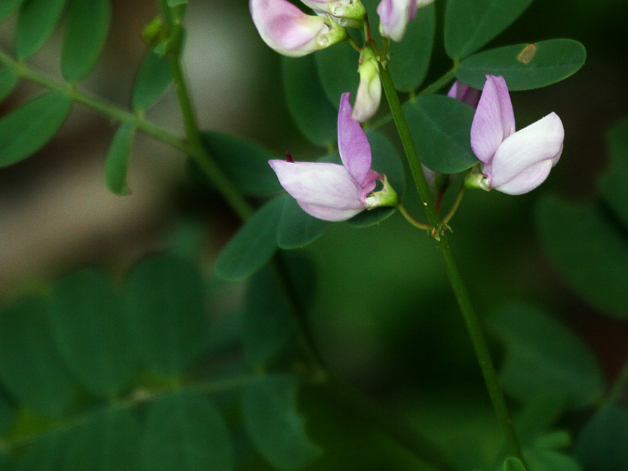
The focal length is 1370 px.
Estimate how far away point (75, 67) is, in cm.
19.6
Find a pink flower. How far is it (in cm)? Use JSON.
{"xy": [336, 177], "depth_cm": 14.8}
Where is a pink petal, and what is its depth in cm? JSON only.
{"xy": [321, 188], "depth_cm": 14.8}
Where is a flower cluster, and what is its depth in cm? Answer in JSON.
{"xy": [396, 12], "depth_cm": 13.9}
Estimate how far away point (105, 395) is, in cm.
20.7
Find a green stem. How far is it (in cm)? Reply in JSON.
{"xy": [453, 270], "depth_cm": 14.9}
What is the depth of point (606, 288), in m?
0.21
